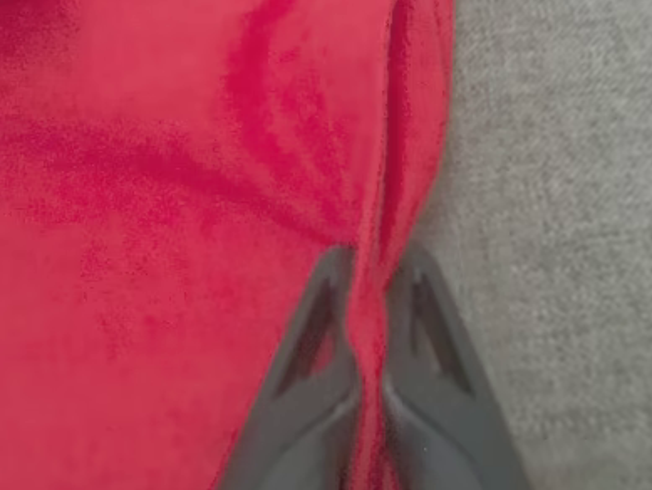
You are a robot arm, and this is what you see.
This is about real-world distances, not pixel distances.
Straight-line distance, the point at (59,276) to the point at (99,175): 0.018 m.
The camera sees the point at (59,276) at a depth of 0.124 m.
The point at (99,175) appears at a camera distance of 0.132 m.
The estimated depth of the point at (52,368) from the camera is 0.116 m.
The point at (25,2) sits 0.154 m from the camera.
